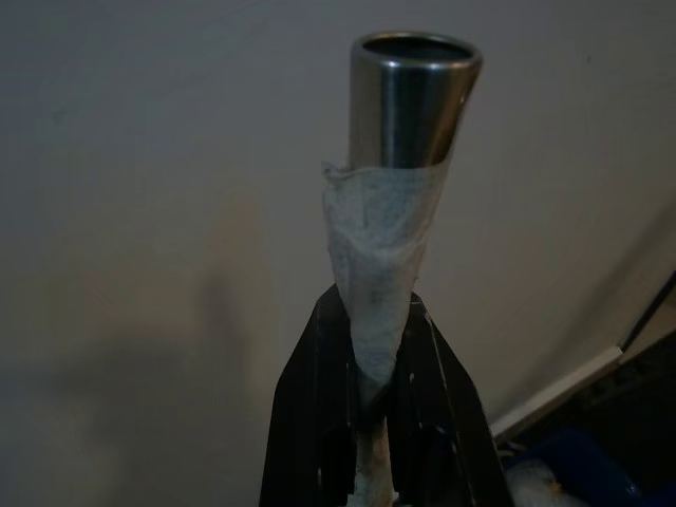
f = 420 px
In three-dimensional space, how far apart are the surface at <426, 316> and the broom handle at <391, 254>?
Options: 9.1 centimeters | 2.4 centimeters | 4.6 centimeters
2.4 centimeters
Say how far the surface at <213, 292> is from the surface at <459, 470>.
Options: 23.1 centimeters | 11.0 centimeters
23.1 centimeters
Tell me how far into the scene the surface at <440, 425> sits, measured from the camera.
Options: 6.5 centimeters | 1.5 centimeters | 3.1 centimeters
6.5 centimeters
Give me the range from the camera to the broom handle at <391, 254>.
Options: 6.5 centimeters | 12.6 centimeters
6.5 centimeters
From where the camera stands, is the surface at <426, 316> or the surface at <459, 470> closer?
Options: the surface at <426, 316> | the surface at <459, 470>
the surface at <459, 470>
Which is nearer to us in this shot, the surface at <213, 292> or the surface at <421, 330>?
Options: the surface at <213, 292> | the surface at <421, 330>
the surface at <421, 330>
